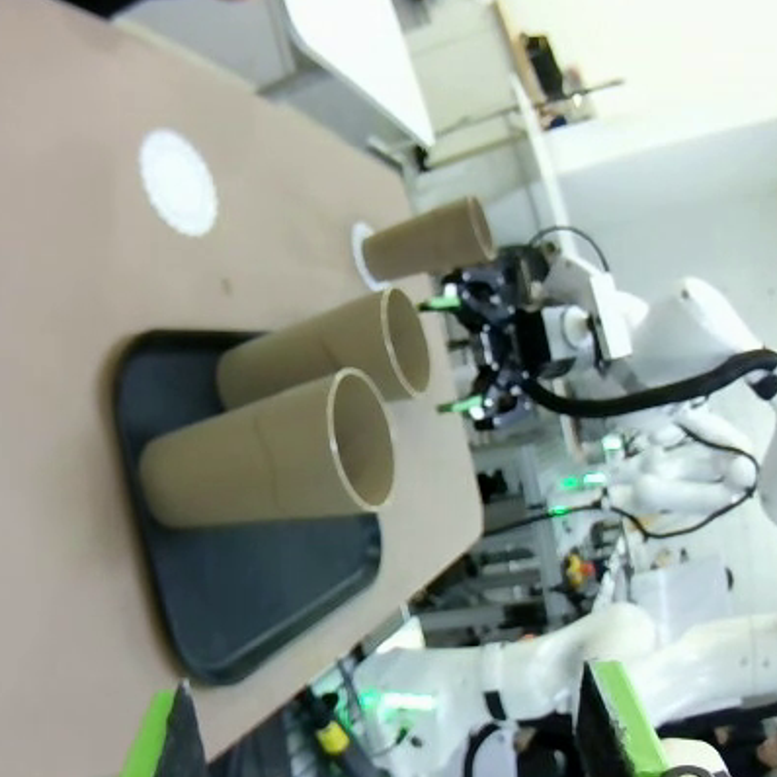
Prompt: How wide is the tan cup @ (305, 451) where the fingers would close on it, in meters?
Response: 0.073 meters

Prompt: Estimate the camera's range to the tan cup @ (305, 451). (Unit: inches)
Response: Looks like 15.4 inches.

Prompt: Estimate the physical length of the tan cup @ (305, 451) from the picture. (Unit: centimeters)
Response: My estimate is 16.9 centimeters.

